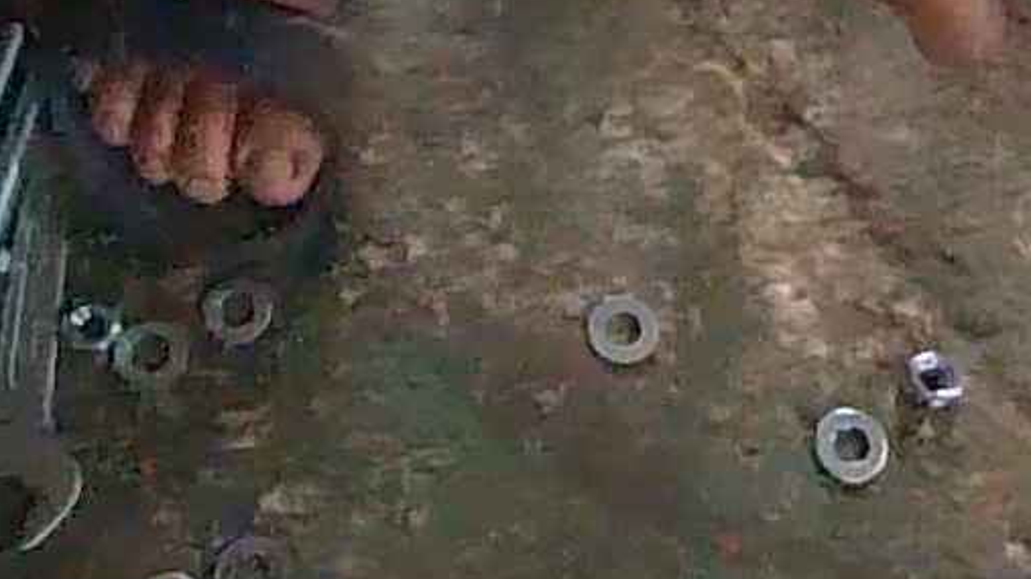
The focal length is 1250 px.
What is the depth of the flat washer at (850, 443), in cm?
44.4
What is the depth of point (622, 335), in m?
0.454
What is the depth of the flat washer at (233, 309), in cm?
45.5
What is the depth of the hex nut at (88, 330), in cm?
45.0
